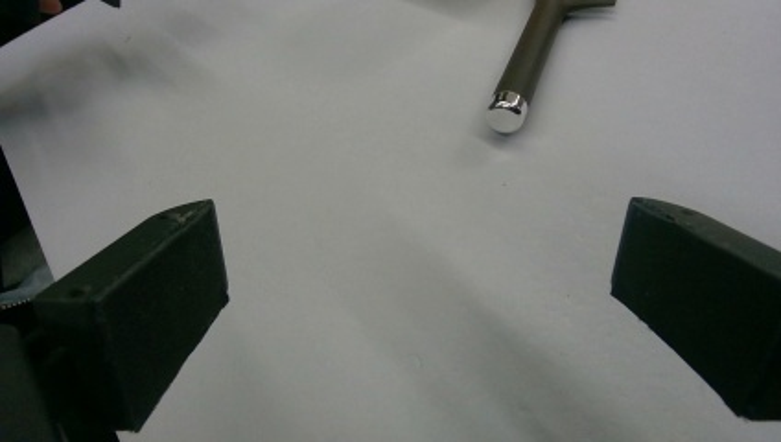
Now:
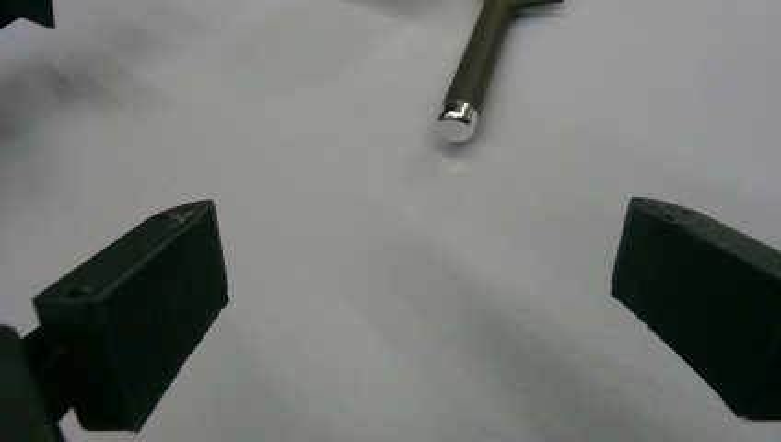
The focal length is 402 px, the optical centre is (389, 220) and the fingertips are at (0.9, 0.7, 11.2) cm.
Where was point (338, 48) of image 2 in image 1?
[388, 41]
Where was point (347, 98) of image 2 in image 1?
[395, 87]
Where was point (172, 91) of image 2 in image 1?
[224, 74]
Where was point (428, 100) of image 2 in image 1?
[476, 92]
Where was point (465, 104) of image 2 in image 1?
[516, 94]
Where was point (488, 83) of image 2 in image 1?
[538, 78]
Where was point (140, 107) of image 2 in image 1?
[192, 88]
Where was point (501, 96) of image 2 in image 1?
[550, 92]
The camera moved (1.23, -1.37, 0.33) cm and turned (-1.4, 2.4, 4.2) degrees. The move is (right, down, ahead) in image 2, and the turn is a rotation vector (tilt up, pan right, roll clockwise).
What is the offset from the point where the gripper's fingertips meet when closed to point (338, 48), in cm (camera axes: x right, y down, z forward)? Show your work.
Match in image 1: (388, 41)
Lens distortion: small
With the camera's turn undone = (388, 41) rotated by (1.4, -2.4, -4.2) degrees = (357, 30)
Parallax in x = 357 - 338 = 19 px
Pixels from centre = 357 - 389 = -32 px
Depth = (focal length * move right - pixels from centre * move ahead) / parallax = (402 * 1.23 - (-32) * 0.33) / 19 = (494.46 - (-10.56)) / 19 = 505.02 / 19 = 26.6 cm
Right of the camera = (x - centre x) * depth / focal length = (338 - 389) * 26.6 / 402 = -3.4 cm
Down from the camera = (y - centre y) * depth / focal length = (48 - 220) * 26.6 / 402 = -11.4 cm
Offset = (right, down, depth) - fingertips = (-3.4, -11.4, 26.6) - (0.9, 0.7, 11.2) = (-4.3, -12.1, 15.4) cm
Between the fingers? no
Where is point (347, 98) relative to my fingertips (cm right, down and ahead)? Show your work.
Match in image 1: (395, 87)
Lens distortion: small
With the camera's turn undone = (395, 87) rotated by (1.4, -2.4, -4.2) degrees = (368, 76)
Parallax in y = 76 - 98 = -22 px
Pixels from centre = 76 - 220 = -144 px
Depth = (focal length * move down - pixels from centre * move ahead) / parallax = (402 * (-1.37) - (-144) * 0.33) / (-22) = (-550.74 - (-47.52)) / (-22) = -503.22 / (-22) = 22.9 cm
Right of the camera = (x - centre x) * depth / focal length = (347 - 389) * 22.9 / 402 = -2.4 cm
Down from the camera = (y - centre y) * depth / focal length = (98 - 220) * 22.9 / 402 = -6.9 cm
Offset = (right, down, depth) - fingertips = (-2.4, -6.9, 22.9) - (0.9, 0.7, 11.2) = (-3.3, -7.6, 11.7) cm
Between the fingers? no
